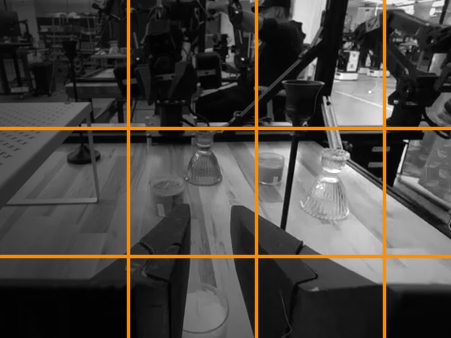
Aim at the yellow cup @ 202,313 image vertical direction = Down.
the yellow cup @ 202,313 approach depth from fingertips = 3.6 in.
